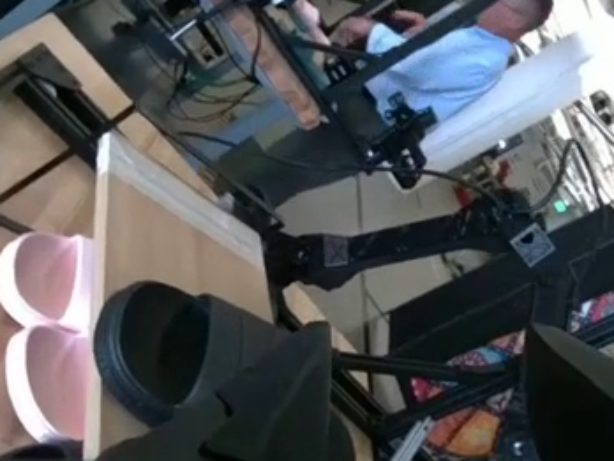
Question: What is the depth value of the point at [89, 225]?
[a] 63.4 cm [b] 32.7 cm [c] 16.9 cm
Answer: a

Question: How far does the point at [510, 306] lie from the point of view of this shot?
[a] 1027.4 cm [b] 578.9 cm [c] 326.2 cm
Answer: c

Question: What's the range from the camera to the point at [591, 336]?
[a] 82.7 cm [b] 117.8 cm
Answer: a

